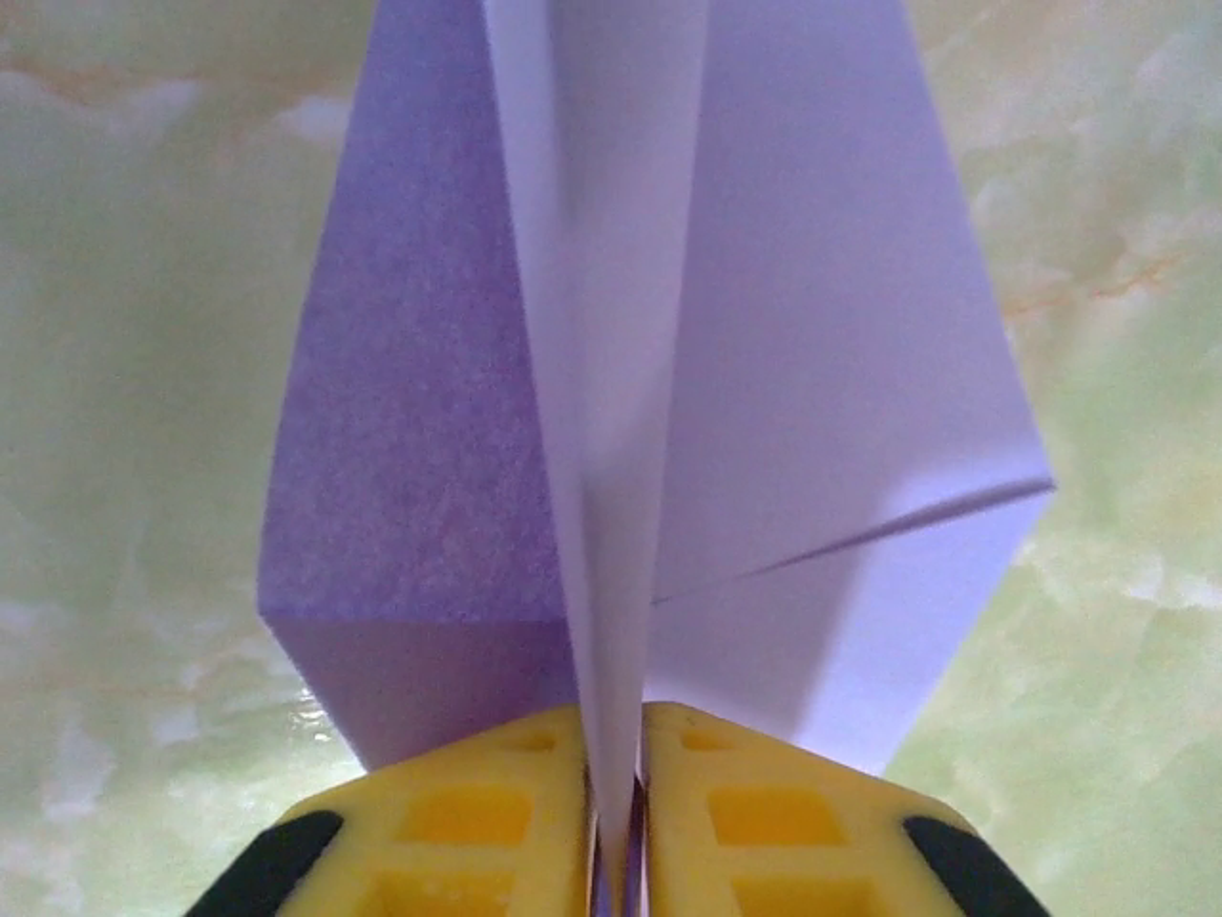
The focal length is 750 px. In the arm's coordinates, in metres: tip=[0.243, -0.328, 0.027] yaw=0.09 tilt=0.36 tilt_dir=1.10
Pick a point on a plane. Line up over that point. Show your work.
Plane: pixel (802, 383)
Going straight down, the gripper lands at: (601, 644)
Gap right in the image: about 0.023 m
Gap up in the image: about 0.039 m
Image right, in the arm's axes = (cos(yaw), sin(yaw)) = (cos(0.09), sin(0.09)) = (0.996, 0.090)
Image up, in the arm's axes = (-sin(yaw), cos(yaw)) = (-0.090, 0.996)
Move = gap right * image right + gap up * image up = 0.023 * (0.996, 0.090) + 0.039 * (-0.090, 0.996) = (0.019, 0.041) m
Goal = tip + move = (0.243, -0.328) + (0.019, 0.041) = (0.262, -0.287) m
Length of the move = sqrt(0.019^2 + 0.041^2) = 0.045 m
Lined up already (within 0.02 m)? 0.045 >= 0.02, so no
